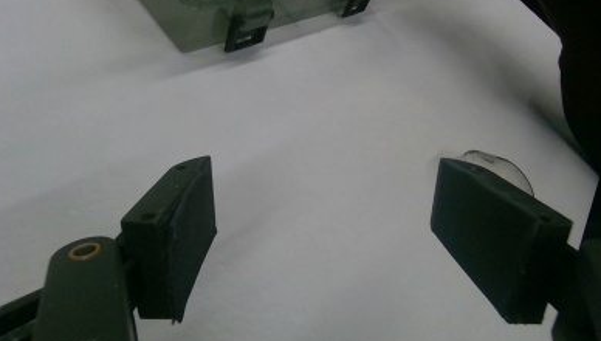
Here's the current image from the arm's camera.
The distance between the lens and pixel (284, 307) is 0.15 m.
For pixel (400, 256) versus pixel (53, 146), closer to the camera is pixel (53, 146).
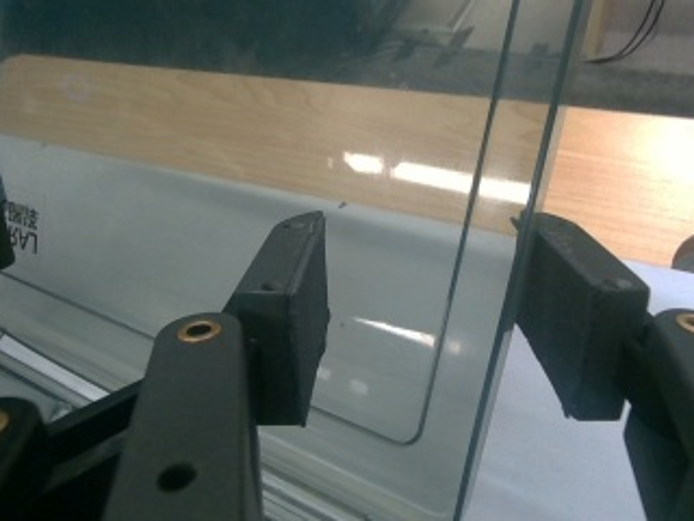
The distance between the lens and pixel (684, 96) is 1.08 m.
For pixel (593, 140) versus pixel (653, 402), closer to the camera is pixel (653, 402).
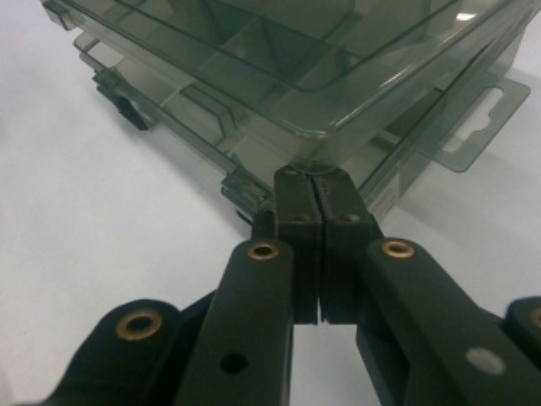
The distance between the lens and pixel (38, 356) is 0.17 m.
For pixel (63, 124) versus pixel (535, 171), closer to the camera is pixel (535, 171).
